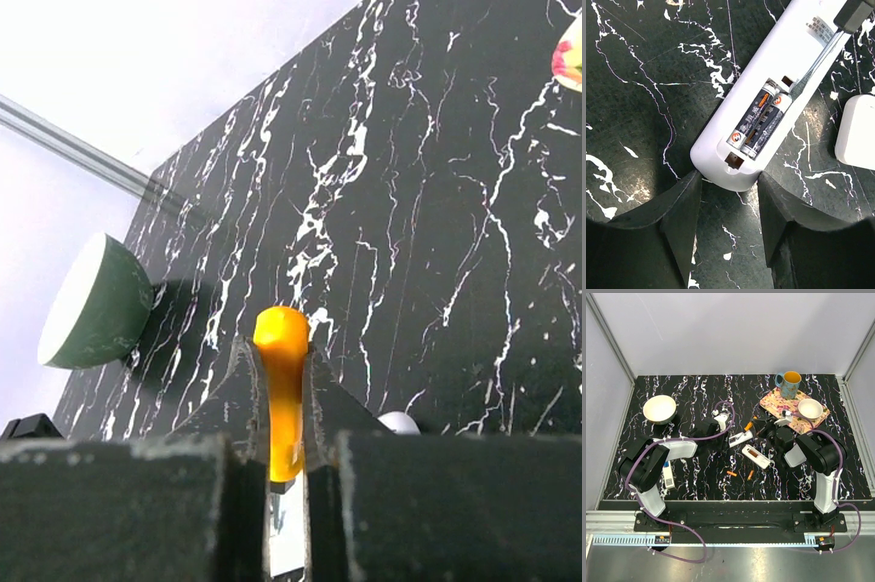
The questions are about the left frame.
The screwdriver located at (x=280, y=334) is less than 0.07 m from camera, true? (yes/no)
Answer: no
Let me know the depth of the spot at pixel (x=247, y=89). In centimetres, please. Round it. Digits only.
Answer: 58
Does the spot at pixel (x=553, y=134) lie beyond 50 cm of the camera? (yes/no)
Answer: no
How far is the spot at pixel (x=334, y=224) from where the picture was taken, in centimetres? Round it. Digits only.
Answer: 32
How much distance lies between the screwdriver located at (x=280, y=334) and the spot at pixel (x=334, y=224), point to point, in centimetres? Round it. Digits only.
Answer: 20
